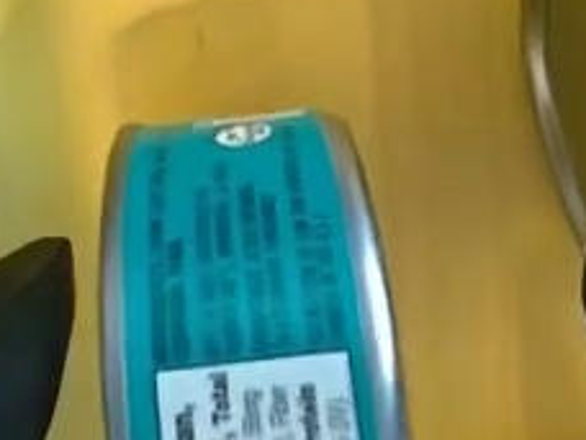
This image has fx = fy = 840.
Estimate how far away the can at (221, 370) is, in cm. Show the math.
Physical size ≈ 3.3 cm
Endpoints: (104, 382), (396, 354)
Apparent size = √((396 − 104)² + (382 − 354)²) = 293 px
Depth = focal length × physical size ÷ apparent size = 840 × 3.3 ÷ 293 = 9.5 cm
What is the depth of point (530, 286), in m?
0.17
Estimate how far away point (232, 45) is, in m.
0.17
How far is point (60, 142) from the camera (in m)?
0.17
